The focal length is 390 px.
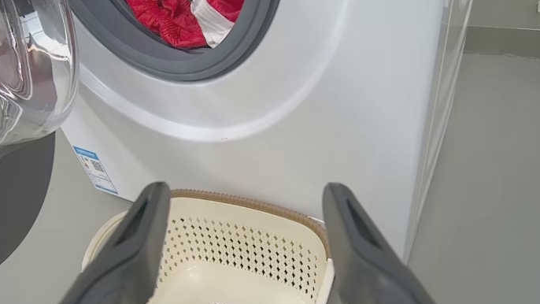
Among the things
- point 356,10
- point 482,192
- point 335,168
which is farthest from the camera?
point 482,192

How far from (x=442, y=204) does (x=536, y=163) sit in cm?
19.3

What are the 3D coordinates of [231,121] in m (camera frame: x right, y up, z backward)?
(-0.049, 0.037, -0.471)

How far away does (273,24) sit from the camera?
364 millimetres

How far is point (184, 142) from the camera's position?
516 millimetres

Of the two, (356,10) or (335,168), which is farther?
(335,168)

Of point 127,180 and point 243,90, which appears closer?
point 243,90

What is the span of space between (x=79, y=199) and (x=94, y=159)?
140mm

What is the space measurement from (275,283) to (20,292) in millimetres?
420

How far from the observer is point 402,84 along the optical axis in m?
0.325

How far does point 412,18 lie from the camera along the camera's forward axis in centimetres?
28.8

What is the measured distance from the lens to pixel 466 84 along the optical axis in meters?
0.891

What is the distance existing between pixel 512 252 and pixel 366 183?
29.9cm

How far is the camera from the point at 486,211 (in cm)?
62.7

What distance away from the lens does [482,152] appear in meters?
0.727

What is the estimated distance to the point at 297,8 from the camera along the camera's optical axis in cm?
34.1

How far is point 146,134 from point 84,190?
333 mm

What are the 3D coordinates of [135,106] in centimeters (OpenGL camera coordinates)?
(-19.2, 6.4, -53.0)

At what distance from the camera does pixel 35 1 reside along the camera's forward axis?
1.010 ft

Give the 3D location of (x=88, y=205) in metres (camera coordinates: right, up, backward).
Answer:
(-0.362, -0.109, -0.741)

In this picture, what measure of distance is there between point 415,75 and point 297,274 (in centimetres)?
32.1

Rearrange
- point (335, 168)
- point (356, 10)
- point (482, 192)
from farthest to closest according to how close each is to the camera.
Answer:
point (482, 192)
point (335, 168)
point (356, 10)

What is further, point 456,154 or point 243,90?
point 456,154
